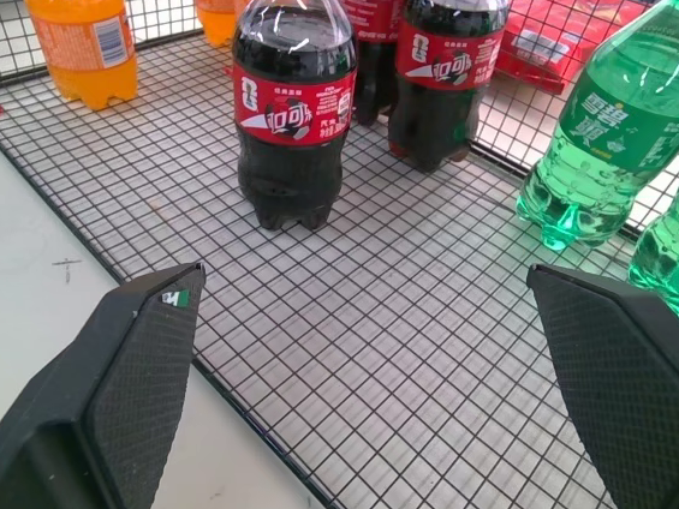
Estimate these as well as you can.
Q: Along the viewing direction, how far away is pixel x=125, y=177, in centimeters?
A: About 31.5 cm.
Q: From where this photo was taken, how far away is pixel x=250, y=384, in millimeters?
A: That's 222 mm.
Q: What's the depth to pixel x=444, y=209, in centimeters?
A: It's roughly 32.7 cm from the lens.
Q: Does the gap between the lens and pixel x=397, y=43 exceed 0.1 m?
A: Yep.
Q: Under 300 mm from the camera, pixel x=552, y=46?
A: Nope.
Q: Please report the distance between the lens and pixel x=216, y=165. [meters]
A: About 0.335 m.
